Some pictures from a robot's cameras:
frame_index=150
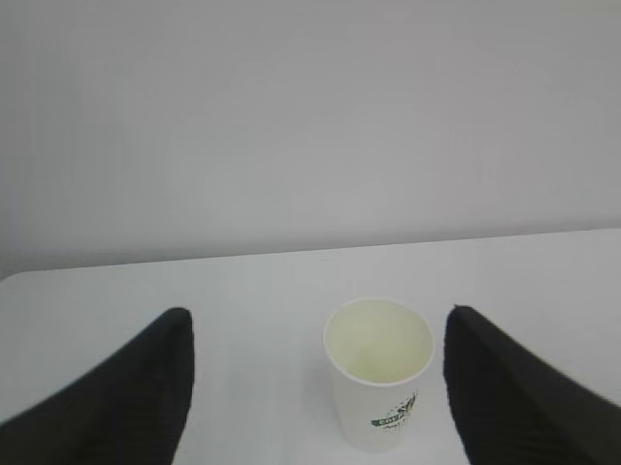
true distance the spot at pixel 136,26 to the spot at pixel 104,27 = 1.2 in.
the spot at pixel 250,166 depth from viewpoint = 23.1 in.
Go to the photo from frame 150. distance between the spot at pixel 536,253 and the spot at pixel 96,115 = 22.0 in.
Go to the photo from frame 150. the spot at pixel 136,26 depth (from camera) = 18.7 in.
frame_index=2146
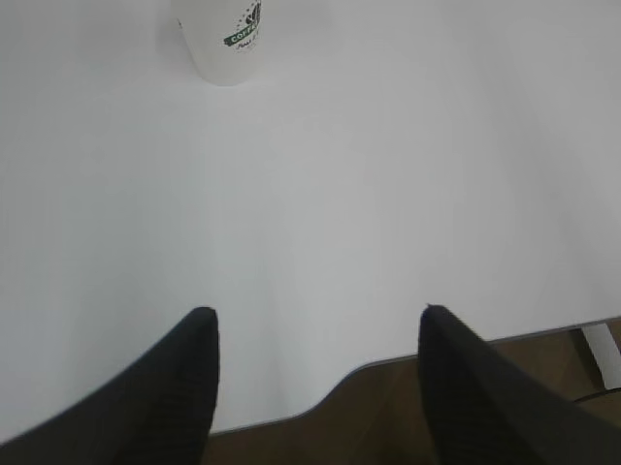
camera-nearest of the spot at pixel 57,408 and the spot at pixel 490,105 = The spot at pixel 57,408.
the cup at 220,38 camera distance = 14.9 in.
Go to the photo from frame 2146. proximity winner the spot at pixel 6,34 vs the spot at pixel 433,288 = The spot at pixel 433,288.
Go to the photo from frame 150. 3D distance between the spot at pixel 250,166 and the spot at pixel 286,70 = 5.1 in.
